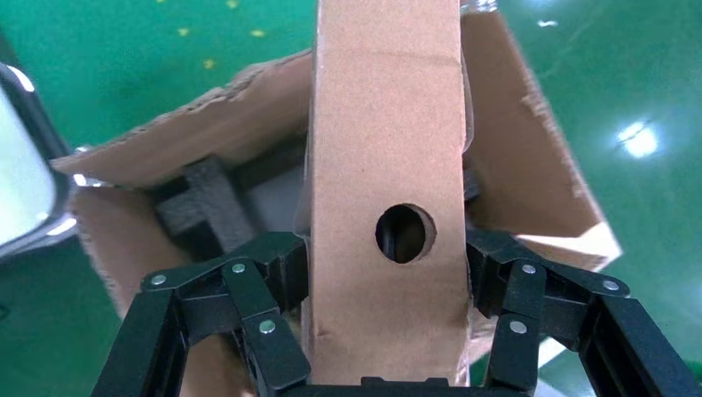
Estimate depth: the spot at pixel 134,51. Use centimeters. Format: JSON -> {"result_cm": 49.3}
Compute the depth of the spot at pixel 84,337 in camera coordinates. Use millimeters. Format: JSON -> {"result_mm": 979}
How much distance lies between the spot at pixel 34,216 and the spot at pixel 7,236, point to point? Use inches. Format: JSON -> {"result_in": 2.5}
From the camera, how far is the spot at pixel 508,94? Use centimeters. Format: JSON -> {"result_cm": 36.4}
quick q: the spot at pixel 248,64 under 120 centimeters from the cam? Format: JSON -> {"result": true}
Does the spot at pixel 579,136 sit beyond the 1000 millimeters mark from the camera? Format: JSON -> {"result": false}
